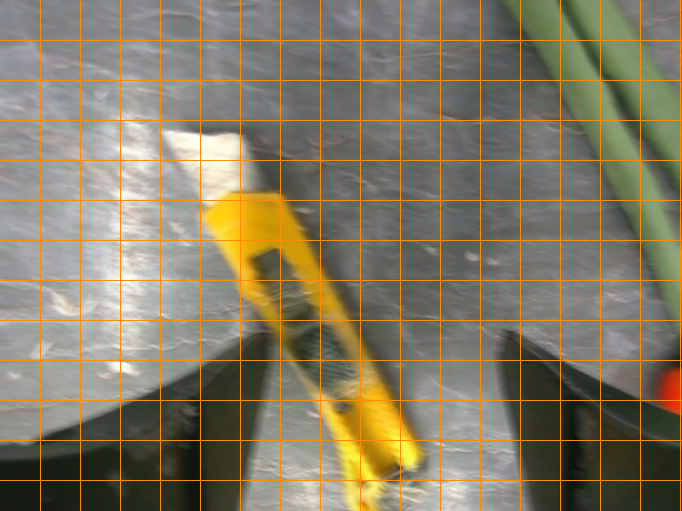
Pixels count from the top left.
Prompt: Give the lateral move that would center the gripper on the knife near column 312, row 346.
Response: 21 mm left

